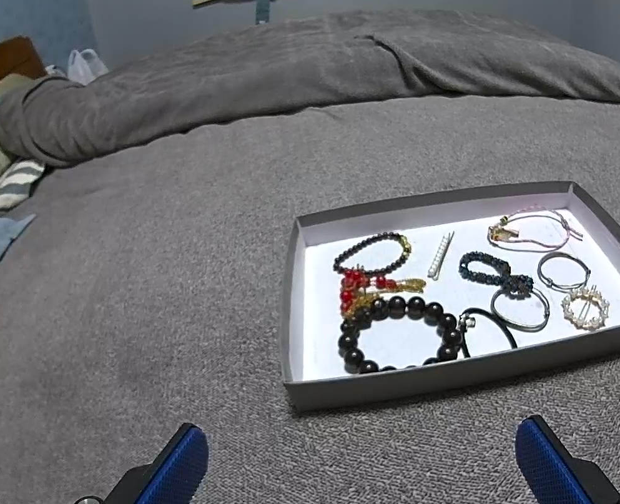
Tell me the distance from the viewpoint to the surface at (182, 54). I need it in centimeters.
I'd estimate 112.2cm.
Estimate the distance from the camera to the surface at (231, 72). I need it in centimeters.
Roughly 78.3cm from the viewpoint.
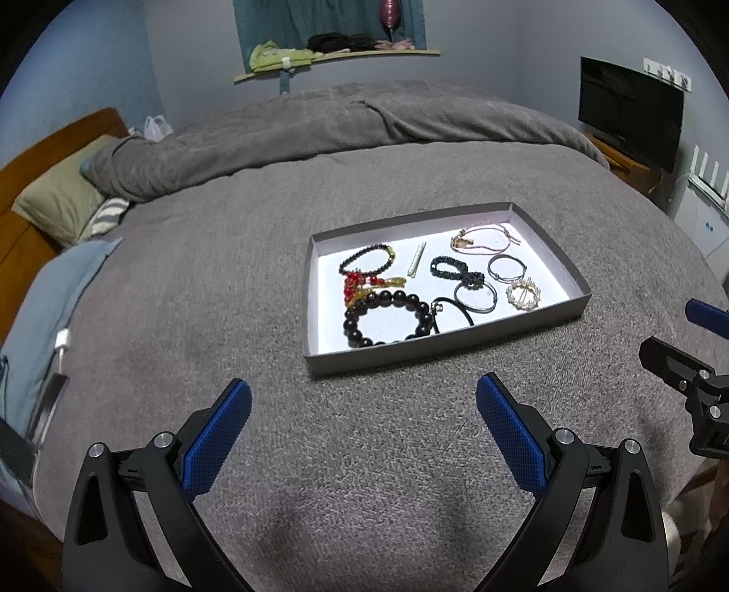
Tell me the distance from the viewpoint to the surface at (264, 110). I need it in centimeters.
I'd estimate 92.3cm.
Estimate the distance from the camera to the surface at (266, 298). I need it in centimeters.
Roughly 33.0cm from the viewpoint.
